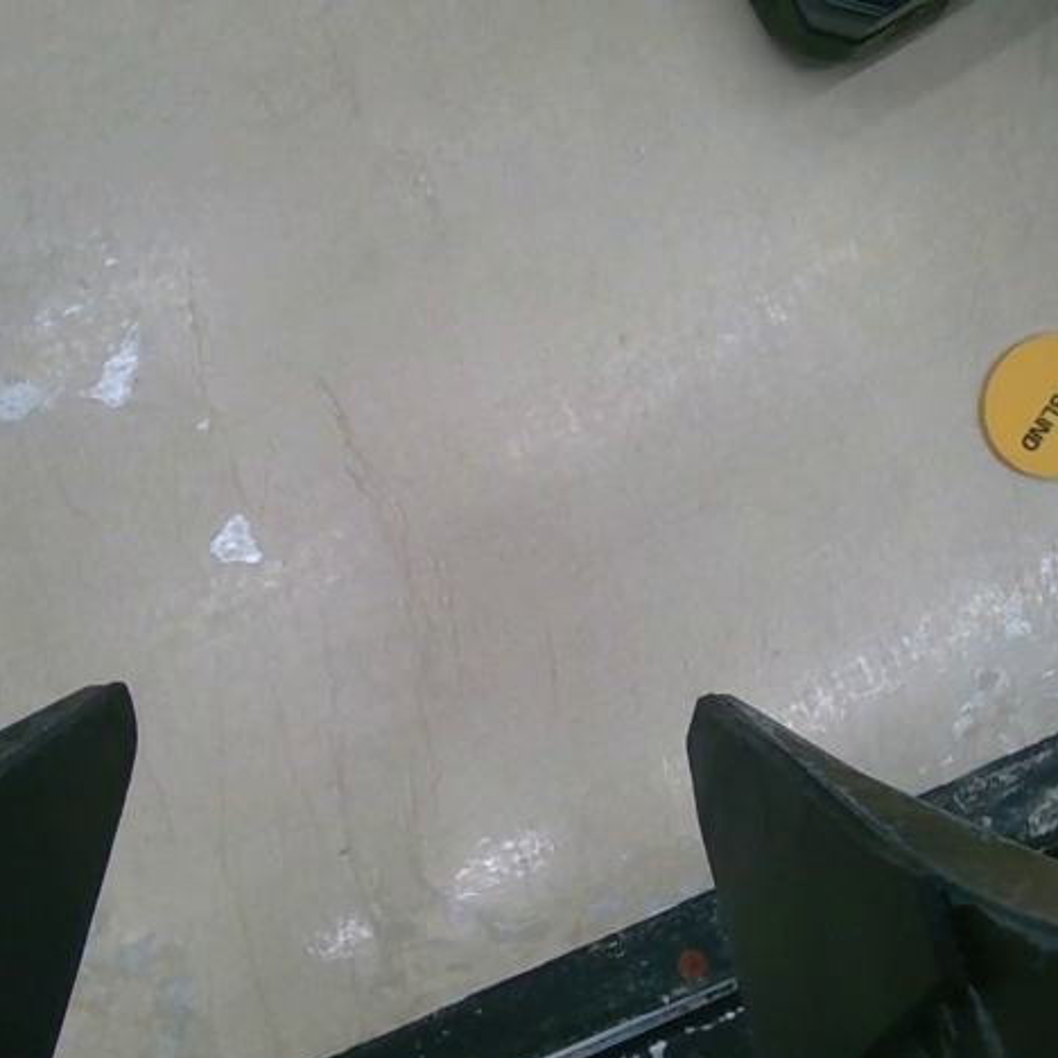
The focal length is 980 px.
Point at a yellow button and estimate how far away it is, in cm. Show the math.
Pixel: (1054, 385)
Edges: (1055, 333), (1055, 478)
Apparent size = 478 - 333 = 145 px
True size ≈ 4.8 cm
Depth = focal length × true size / apparent size = 980 × 4.8 / 145 = 32.4 cm
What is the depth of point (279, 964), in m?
0.35
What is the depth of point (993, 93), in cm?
32.2
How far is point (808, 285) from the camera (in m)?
0.33
